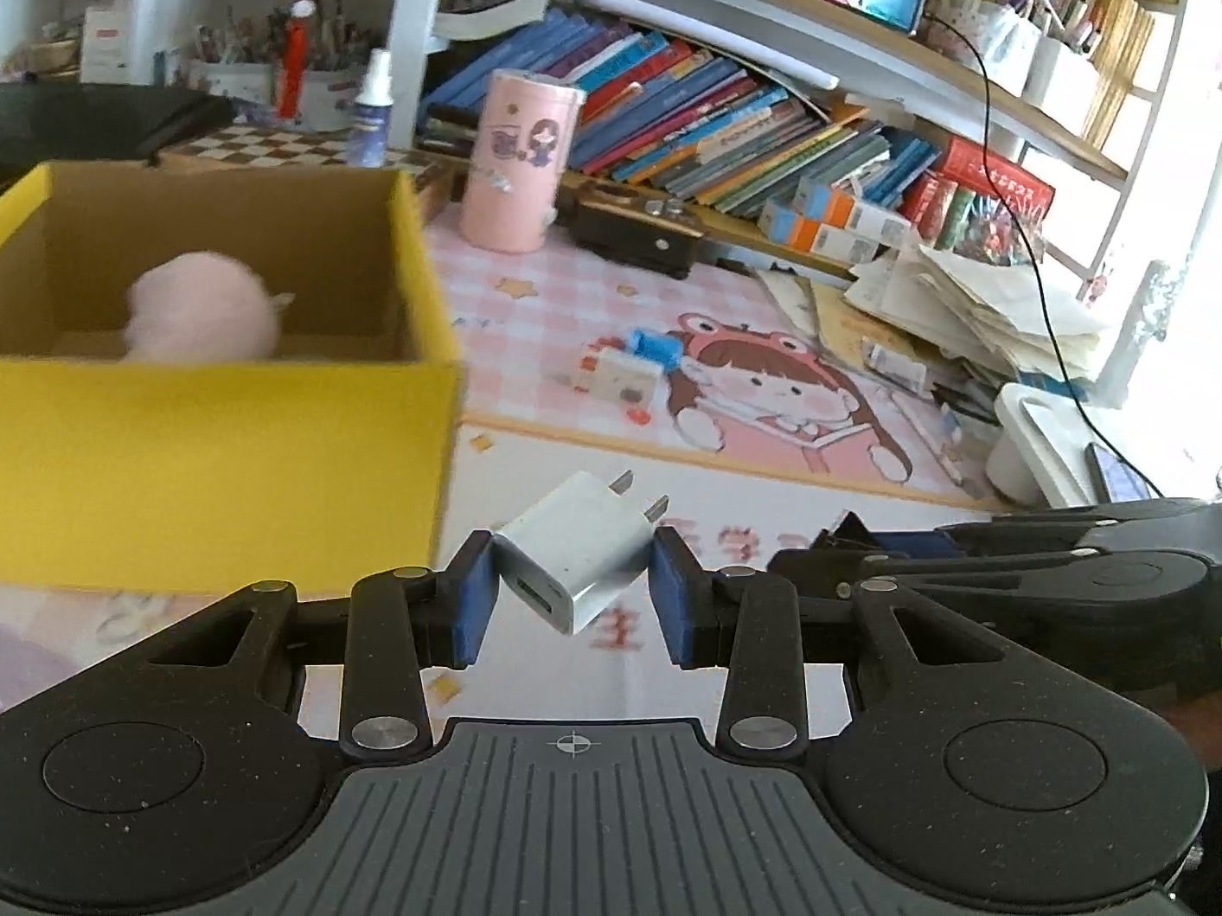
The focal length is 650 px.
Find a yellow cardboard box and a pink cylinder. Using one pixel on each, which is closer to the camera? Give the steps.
Yellow cardboard box: pixel (47, 461), depth: about 16.4 cm
Pink cylinder: pixel (527, 121), depth: about 51.8 cm
Compare the depths: 16.4 < 51.8
Closer: yellow cardboard box
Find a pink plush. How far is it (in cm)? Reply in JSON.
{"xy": [195, 309], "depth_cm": 26.5}
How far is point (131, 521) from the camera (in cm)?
19.0
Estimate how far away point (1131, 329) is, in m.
0.475
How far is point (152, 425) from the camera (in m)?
0.172
